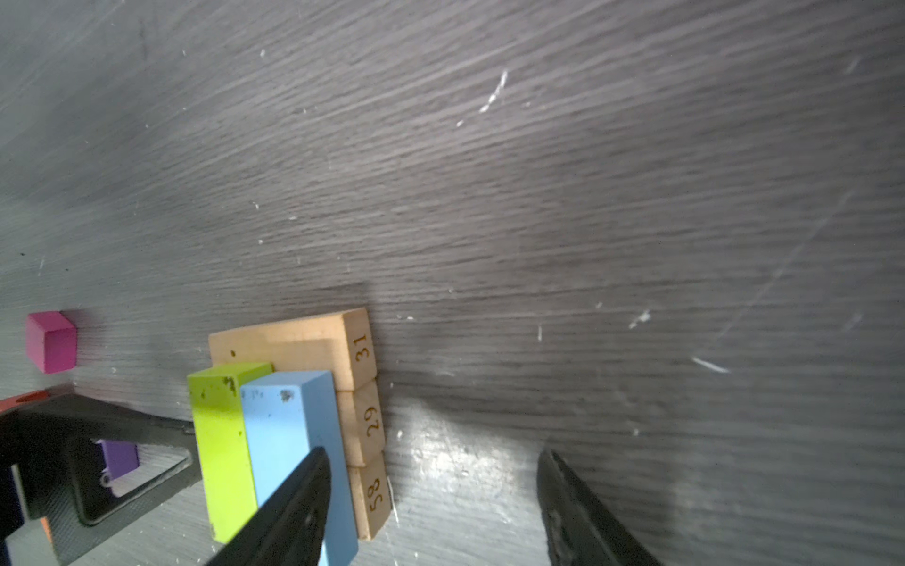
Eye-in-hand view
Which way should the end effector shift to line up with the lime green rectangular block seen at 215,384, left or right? Left.
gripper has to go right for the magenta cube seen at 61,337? Nope.
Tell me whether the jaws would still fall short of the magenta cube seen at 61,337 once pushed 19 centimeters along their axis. Nope.
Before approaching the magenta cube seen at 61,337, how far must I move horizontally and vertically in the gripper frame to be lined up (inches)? Left: 9.8 inches; down: 1.5 inches.
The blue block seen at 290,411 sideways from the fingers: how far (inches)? Left: 1.7 inches.
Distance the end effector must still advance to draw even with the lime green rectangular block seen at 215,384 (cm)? Approx. 2.5 centimeters.
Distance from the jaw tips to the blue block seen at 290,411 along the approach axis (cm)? Approx. 1.1 centimeters.
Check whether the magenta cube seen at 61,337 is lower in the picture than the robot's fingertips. Nope.
